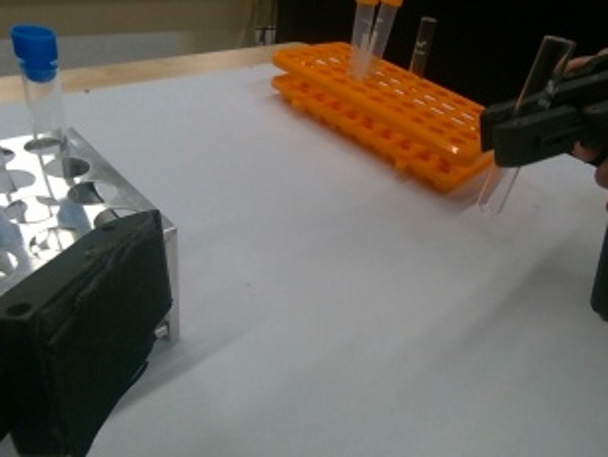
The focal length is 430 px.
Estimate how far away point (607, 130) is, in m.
0.204
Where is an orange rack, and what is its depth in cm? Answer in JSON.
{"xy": [401, 114], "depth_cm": 39.1}
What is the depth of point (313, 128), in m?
0.442
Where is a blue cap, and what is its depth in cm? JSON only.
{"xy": [34, 38], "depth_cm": 17.6}
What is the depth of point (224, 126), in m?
0.409
